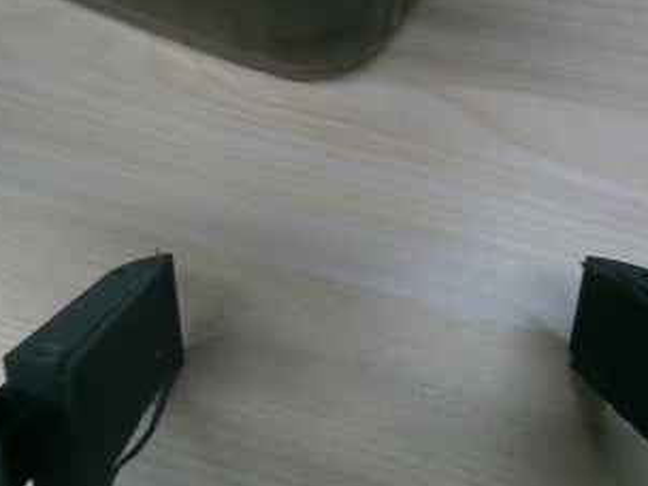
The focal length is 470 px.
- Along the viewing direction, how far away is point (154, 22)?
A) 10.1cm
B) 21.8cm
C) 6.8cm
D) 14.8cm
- D
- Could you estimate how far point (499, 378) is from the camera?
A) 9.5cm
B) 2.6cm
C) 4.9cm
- A
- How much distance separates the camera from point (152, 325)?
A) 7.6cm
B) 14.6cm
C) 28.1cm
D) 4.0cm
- A
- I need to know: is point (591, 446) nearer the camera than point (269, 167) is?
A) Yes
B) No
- A
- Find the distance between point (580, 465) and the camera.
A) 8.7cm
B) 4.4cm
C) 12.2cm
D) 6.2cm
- A
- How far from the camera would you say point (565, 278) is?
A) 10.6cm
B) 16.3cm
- A
